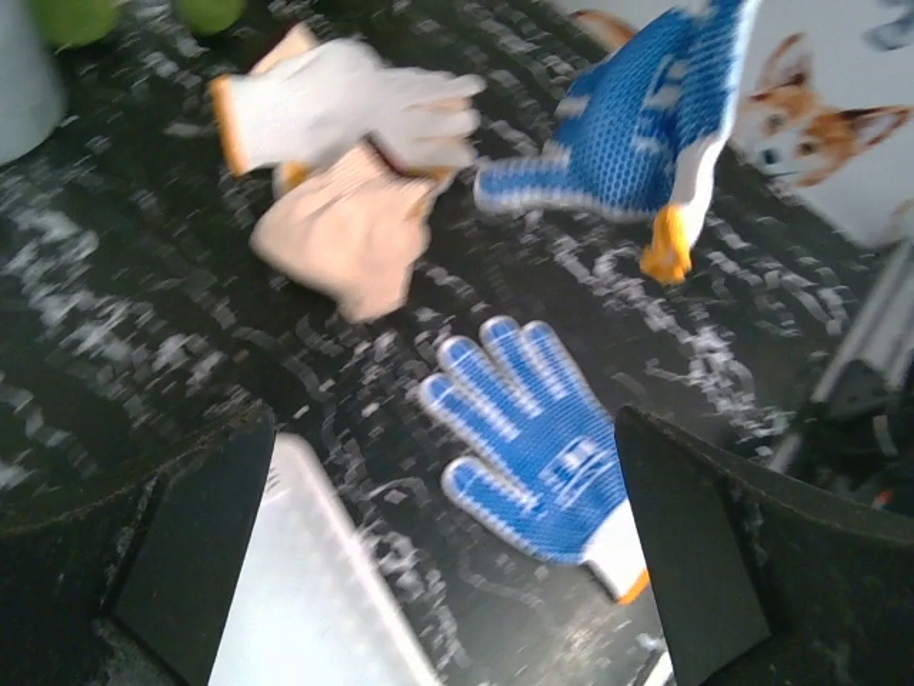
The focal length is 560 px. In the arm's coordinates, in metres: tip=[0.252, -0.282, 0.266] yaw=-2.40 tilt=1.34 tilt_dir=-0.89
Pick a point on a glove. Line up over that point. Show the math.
Glove: at (547, 489)
Where the gripper would land: (359, 543)
Error right in the picture ≈ 0.133 m
Error up in the picture ≈ 0.041 m
Picture right, in the arm's axes = (cos(yaw), sin(yaw)) = (cos(-2.40), sin(-2.40)) = (-0.737, -0.675)
Picture up, in the arm's axes = (-sin(yaw), cos(yaw)) = (0.675, -0.737)
Move = error right × picture right + error up × picture up = 0.133 × (-0.737, -0.675) + 0.041 × (0.675, -0.737) = (-0.070, -0.120) m
Goal = tip + move = (0.252, -0.282) + (-0.070, -0.120) = (0.182, -0.402) m
Length of the move = √((-0.070)² + (-0.120)²) = 0.139 m
Already lined up (within 0.02 m)? 0.139 ≥ 0.02, so no
